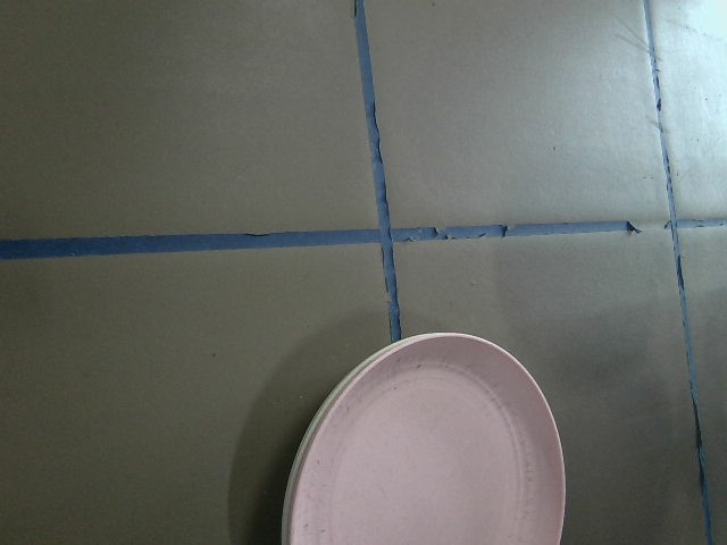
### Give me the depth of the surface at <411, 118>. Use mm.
405

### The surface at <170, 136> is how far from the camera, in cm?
30.9

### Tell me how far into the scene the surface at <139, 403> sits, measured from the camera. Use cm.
28.8

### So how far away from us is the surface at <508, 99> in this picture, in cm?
46.5

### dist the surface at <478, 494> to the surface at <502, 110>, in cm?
31.5

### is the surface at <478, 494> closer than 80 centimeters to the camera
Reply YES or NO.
YES

